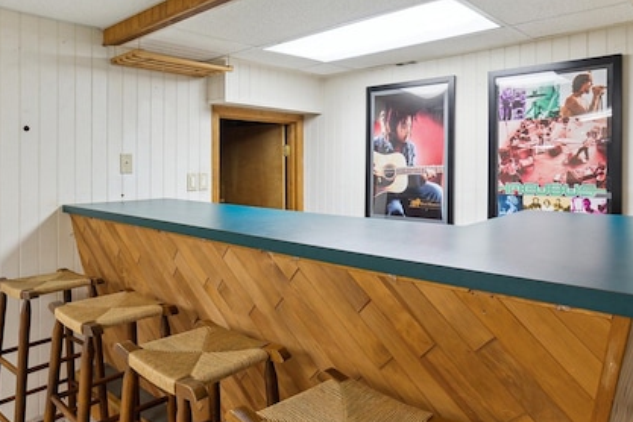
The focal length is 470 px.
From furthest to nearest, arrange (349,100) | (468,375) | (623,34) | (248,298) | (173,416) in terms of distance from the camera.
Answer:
(349,100) > (623,34) > (173,416) > (248,298) > (468,375)

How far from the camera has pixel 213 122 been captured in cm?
336

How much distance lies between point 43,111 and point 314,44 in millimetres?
1578

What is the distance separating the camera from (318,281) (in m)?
1.38

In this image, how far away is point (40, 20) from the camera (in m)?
2.47

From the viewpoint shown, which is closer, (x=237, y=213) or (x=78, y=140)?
(x=237, y=213)

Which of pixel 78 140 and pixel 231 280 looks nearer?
pixel 231 280

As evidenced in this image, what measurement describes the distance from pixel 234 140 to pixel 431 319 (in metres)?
3.90

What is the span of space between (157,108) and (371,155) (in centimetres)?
157

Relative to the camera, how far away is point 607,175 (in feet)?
8.12

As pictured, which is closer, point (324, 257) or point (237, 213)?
point (324, 257)

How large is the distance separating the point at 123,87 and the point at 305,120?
63.4 inches

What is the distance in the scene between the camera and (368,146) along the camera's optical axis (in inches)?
141

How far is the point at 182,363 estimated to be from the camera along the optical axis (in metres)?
1.44

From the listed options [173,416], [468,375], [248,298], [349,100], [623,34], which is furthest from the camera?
[349,100]

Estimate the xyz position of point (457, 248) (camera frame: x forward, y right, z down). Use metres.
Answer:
(1.21, 0.36, 0.09)

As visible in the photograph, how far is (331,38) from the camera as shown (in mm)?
2742

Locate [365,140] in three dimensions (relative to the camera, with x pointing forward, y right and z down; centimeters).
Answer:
(363, 38, -55)

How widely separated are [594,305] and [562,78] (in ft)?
7.24

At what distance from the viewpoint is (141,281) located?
2238 mm

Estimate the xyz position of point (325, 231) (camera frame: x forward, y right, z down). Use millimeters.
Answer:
(1542, 30, 63)

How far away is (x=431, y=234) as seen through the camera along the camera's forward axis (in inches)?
56.7

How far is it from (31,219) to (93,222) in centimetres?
36
